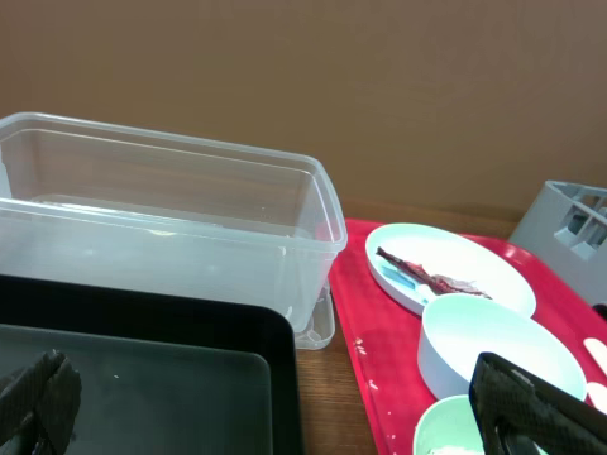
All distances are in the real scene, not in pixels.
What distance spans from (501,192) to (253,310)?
533 mm

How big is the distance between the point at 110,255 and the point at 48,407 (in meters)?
0.220

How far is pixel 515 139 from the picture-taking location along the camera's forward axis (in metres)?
0.639

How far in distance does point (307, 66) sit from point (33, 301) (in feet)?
1.398

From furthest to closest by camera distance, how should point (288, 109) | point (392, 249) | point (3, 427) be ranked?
1. point (288, 109)
2. point (392, 249)
3. point (3, 427)

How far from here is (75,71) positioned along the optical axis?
0.512 meters

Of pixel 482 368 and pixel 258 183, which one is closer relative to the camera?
pixel 482 368

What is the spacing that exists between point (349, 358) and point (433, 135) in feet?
1.298

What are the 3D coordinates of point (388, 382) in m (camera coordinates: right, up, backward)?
(0.068, -0.124, -0.332)

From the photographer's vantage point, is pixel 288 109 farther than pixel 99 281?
Yes

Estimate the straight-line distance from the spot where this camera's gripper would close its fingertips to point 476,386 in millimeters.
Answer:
47

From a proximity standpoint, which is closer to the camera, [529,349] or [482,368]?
[482,368]

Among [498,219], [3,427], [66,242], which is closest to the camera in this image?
[3,427]

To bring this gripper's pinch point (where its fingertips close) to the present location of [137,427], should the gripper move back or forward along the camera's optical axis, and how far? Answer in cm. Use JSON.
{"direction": "forward", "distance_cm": 15.5}

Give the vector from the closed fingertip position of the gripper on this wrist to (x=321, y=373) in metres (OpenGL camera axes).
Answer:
(0.021, -0.082, -0.232)

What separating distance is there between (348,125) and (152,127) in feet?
0.909

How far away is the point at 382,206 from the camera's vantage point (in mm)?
643

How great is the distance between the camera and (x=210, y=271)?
0.967ft

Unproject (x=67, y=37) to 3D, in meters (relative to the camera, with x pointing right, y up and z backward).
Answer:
(-0.295, 0.238, -0.491)

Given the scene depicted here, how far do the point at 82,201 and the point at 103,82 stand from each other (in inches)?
7.36

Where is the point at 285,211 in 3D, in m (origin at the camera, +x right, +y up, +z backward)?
(-0.022, 0.018, -0.467)

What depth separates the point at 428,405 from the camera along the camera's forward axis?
32.1cm

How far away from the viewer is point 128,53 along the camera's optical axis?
0.510 metres

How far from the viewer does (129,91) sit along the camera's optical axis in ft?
1.749

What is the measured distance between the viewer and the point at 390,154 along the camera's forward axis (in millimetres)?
626

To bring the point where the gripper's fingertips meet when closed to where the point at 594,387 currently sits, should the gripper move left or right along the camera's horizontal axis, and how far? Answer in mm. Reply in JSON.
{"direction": "right", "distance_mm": 259}

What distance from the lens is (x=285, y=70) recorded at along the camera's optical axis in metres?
0.546
